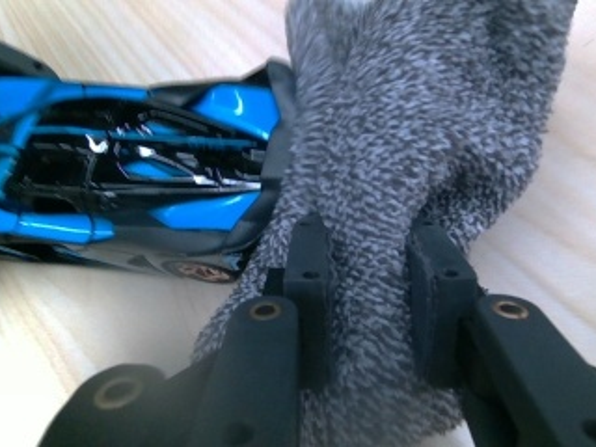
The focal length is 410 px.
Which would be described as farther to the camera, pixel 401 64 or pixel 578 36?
pixel 578 36

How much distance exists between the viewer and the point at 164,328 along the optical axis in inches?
5.22

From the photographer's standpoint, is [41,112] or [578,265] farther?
[41,112]

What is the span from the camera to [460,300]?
0.071 metres

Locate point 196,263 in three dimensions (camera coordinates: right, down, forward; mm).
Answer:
(-30, 12, 122)

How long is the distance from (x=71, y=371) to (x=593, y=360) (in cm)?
15.7

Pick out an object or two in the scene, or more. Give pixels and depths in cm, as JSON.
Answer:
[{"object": "grey cloth", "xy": [418, 140], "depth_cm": 8.8}, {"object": "blue toy car", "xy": [108, 176], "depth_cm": 12.3}]

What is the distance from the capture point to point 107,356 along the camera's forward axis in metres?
0.132

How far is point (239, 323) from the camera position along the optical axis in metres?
0.067

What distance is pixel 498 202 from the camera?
9.4 cm

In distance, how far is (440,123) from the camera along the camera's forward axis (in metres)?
0.088

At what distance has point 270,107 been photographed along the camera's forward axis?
0.409 ft

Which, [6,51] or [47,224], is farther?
[6,51]

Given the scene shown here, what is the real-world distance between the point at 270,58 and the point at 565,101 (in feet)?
0.370

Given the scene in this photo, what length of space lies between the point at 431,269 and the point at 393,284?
1.3 centimetres

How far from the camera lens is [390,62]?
9.4 centimetres

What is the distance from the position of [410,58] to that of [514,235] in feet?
0.235

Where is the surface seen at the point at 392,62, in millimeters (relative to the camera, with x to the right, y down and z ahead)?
(22, -38, 94)
